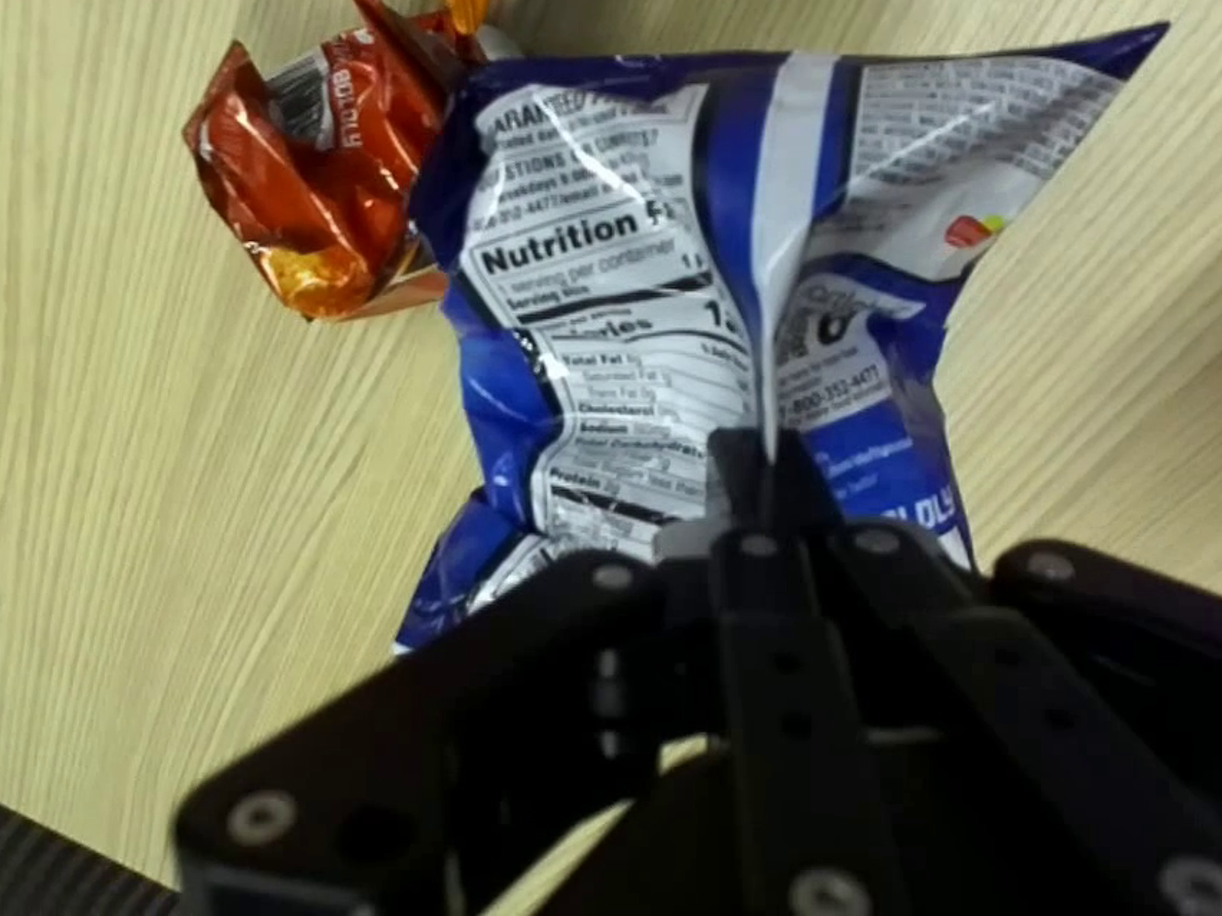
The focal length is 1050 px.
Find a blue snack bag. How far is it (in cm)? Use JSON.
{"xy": [708, 221], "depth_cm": 15.1}
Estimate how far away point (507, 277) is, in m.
0.171
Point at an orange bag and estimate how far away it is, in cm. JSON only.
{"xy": [306, 138], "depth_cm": 29.6}
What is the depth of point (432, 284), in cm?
32.0
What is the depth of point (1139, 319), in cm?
31.1
